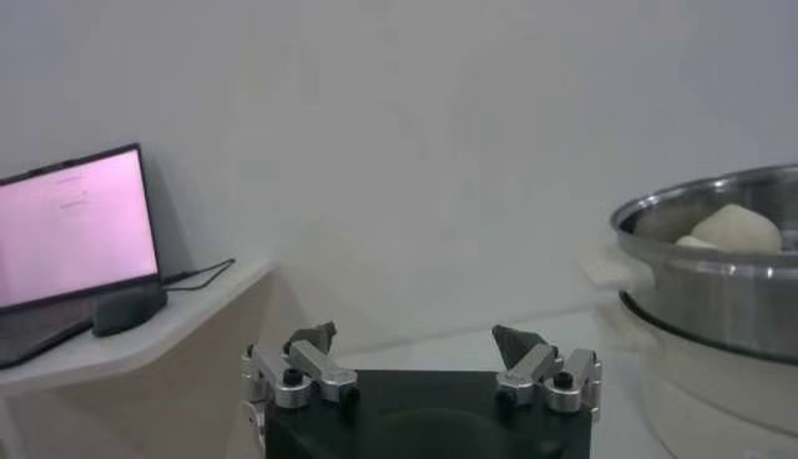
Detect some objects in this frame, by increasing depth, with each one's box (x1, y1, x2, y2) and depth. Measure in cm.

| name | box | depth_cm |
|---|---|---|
| metal steamer pot | [580, 165, 798, 457] | 28.5 |
| white steamed bun | [691, 205, 782, 253] | 40.2 |
| laptop | [0, 145, 160, 368] | 70.0 |

